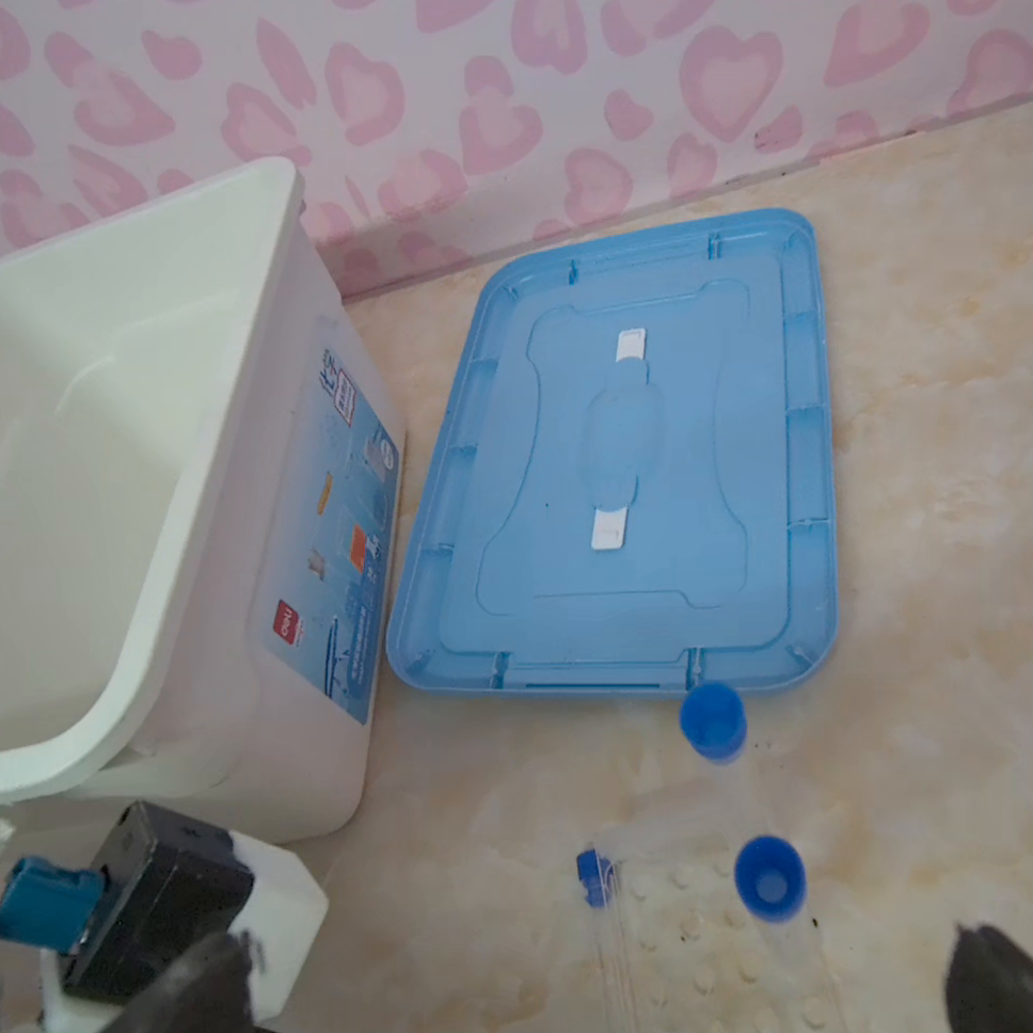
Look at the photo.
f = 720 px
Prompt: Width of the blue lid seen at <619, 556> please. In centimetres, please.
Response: 24.9 cm

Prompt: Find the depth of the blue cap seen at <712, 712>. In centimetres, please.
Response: 17.9 cm

